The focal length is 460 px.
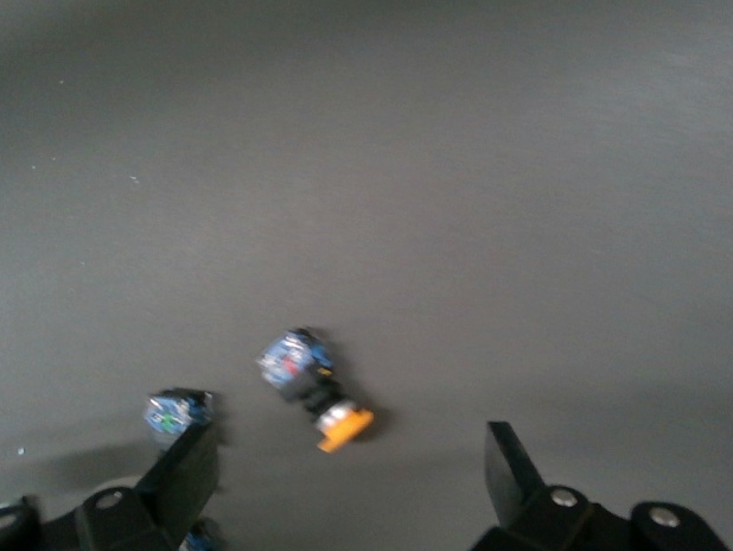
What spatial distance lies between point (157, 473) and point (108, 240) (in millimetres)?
306

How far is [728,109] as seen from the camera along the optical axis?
0.254 metres

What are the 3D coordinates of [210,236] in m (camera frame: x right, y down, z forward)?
(-0.117, -0.029, 0.345)

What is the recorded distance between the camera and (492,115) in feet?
0.945

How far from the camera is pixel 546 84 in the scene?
279 mm

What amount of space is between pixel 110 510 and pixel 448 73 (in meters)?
0.288

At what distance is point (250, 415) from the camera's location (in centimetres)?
34.2

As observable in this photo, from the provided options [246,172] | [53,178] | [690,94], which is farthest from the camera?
[53,178]

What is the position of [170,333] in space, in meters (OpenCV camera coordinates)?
(-0.153, 0.045, 0.358)

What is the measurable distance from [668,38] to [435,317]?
0.698ft

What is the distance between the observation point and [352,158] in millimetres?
314

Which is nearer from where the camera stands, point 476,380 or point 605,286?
point 605,286

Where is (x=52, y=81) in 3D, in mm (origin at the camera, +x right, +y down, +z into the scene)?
(-260, -161, 380)

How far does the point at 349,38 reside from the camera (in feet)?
1.021

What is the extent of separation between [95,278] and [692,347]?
0.428 meters

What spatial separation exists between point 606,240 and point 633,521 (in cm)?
21.0

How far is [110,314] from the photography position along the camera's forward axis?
37.2cm

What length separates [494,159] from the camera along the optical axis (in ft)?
0.948

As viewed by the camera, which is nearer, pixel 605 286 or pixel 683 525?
pixel 683 525

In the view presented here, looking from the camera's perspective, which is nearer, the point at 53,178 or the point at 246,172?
the point at 246,172

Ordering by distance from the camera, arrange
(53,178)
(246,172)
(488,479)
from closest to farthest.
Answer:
1. (488,479)
2. (246,172)
3. (53,178)

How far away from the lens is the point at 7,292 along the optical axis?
1.314 ft

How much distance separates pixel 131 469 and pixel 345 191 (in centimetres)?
28.4
